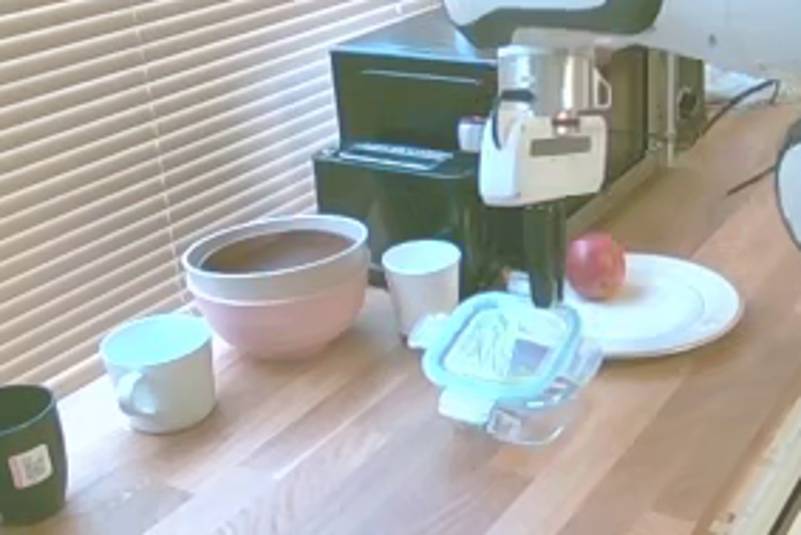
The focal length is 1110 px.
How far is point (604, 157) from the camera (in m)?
1.075
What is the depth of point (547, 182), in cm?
97.6
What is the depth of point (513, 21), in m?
0.811
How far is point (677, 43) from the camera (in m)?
0.716
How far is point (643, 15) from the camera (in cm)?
70.5
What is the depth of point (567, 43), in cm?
88.2
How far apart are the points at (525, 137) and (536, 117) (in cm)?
2.8
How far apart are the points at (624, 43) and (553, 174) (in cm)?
13.5
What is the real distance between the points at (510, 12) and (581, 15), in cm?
7.9
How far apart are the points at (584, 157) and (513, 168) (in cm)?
13.8
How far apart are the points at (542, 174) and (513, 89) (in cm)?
7.9
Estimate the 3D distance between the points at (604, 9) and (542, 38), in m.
0.141
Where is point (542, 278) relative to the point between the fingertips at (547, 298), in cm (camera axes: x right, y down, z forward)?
-0.6, -1.8, -1.2
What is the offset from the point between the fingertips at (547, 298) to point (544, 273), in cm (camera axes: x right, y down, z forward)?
-0.4, -2.3, -1.6
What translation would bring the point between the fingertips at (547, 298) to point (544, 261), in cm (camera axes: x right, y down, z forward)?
-0.4, -3.3, -2.0
